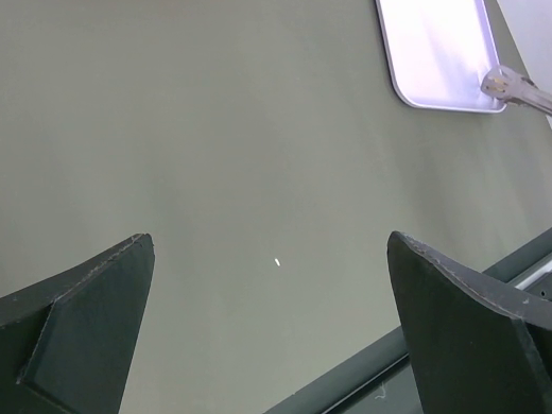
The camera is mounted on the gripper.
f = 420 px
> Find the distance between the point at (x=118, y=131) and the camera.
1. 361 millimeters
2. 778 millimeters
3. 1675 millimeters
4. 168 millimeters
1
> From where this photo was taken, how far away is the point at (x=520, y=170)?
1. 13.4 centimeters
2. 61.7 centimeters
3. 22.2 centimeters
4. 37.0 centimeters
2
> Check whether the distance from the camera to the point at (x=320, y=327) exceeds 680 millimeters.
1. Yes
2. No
2
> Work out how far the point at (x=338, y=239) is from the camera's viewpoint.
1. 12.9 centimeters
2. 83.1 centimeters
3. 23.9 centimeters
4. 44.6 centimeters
4
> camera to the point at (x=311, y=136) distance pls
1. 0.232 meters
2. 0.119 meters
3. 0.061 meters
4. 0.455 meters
4
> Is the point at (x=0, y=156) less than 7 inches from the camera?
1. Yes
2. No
2
